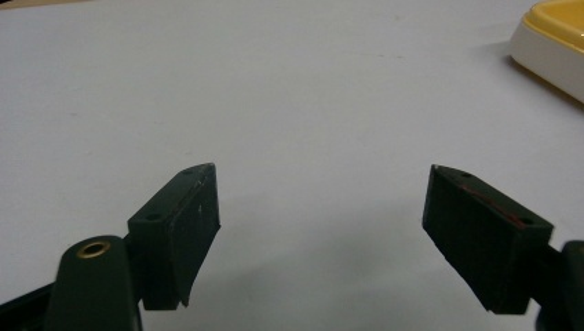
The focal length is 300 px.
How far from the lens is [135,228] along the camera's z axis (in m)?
0.063

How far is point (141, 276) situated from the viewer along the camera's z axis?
65 mm

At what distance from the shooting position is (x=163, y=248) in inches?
2.51

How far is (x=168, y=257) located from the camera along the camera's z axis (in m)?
0.064

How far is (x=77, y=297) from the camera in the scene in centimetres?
4.6

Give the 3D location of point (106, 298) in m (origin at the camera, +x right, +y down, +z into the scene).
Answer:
(-0.029, 0.021, 0.046)

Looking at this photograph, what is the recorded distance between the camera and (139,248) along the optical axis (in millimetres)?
64

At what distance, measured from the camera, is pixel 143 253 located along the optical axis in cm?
6.4

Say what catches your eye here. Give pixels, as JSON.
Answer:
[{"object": "white table cover", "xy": [276, 104]}]

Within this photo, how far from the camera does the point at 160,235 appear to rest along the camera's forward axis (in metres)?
0.063
